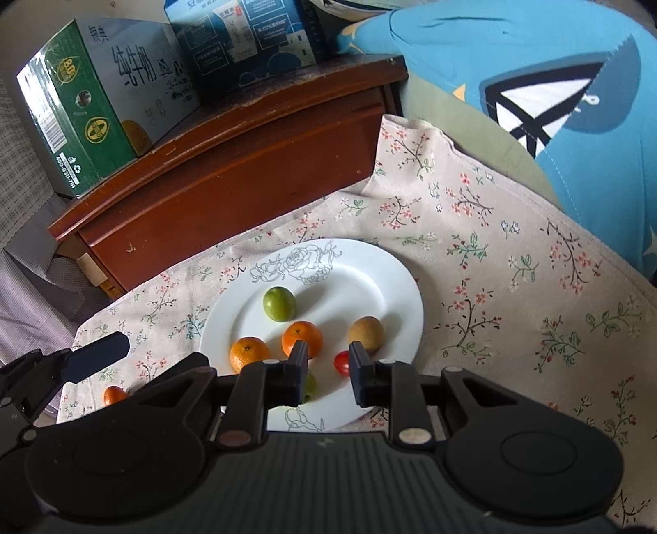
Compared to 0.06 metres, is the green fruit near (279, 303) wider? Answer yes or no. no
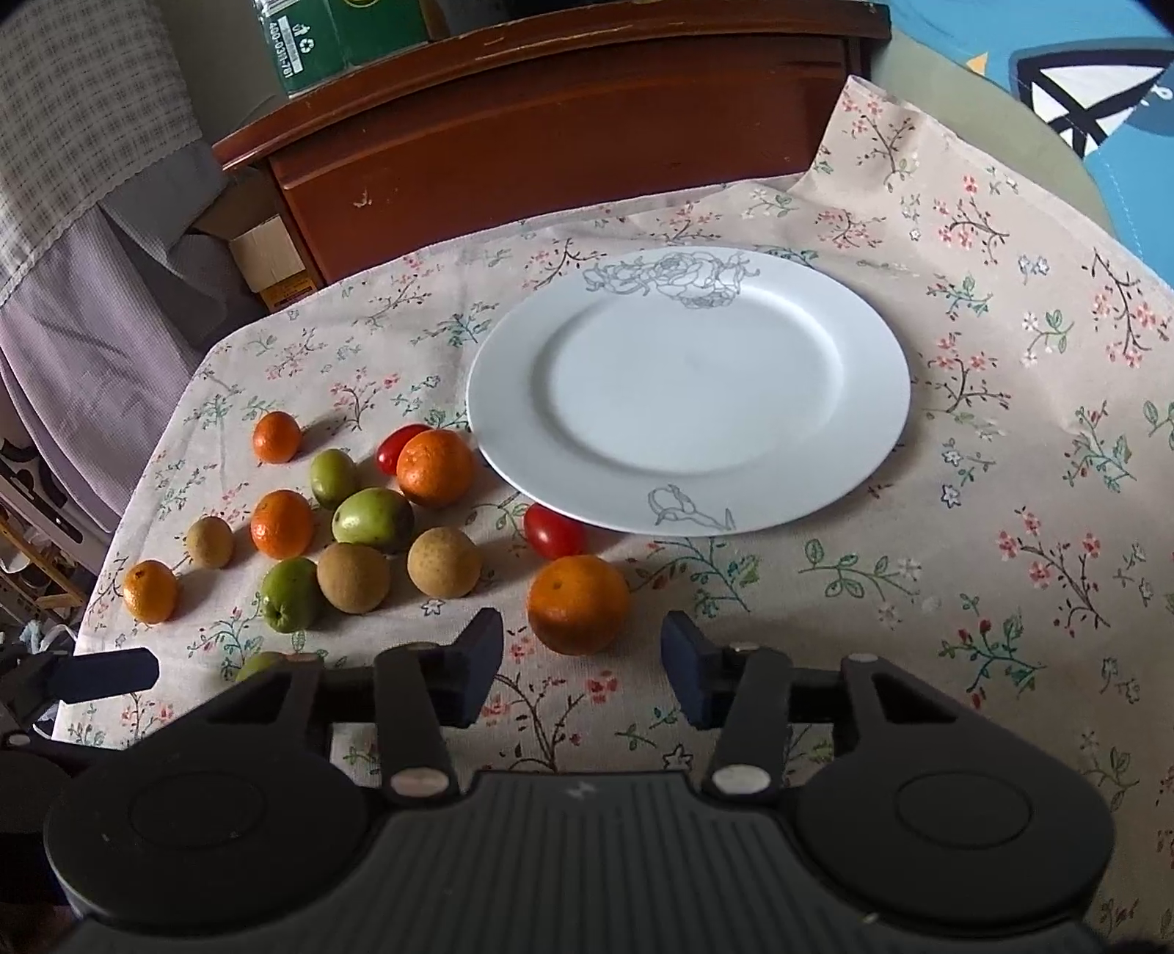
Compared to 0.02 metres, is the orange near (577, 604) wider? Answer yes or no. yes
